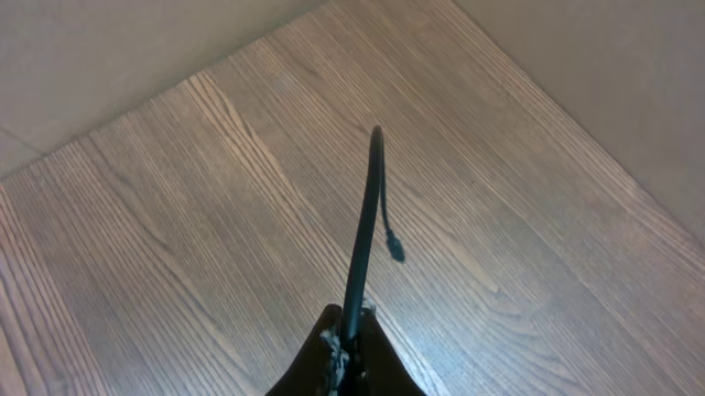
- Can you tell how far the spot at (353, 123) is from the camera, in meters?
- Around 0.484 meters.
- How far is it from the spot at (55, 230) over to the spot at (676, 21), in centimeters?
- Around 70.6 centimeters.
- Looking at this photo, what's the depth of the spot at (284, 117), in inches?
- Around 18.9 inches.
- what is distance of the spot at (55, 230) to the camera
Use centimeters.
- Around 41.8 centimeters.
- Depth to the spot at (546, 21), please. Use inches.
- Around 17.8 inches.
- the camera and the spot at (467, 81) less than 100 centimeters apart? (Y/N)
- Y.
